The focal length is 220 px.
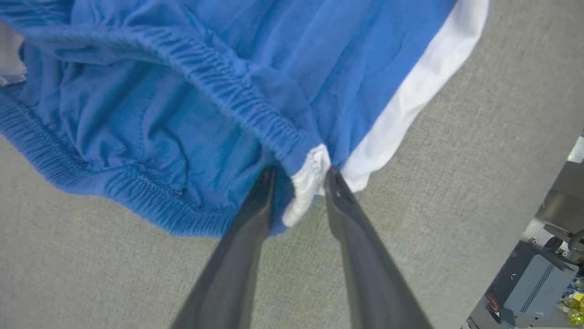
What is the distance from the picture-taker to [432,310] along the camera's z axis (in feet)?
0.47

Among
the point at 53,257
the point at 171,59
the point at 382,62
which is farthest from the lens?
the point at 53,257

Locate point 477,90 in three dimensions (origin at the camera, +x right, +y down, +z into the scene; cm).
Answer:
(9.6, -3.3, 11.1)

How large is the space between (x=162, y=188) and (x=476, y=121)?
170 millimetres

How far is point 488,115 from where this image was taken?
0.374 ft

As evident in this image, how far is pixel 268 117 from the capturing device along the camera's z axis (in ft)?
0.31

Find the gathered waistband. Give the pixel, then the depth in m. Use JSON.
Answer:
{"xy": [307, 182], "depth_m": 0.095}

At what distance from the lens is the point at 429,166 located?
0.12 metres

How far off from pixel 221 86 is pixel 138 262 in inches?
4.88

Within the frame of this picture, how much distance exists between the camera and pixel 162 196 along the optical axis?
11.6 centimetres

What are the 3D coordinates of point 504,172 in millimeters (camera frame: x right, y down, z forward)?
(123, 10, 122)

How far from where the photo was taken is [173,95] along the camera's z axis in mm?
111

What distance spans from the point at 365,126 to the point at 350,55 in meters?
0.04

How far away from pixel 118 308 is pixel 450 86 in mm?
246

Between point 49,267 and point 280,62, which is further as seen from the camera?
point 49,267

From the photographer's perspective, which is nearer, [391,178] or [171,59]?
[171,59]

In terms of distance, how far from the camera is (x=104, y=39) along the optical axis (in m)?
0.09

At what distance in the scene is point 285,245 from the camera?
0.419ft
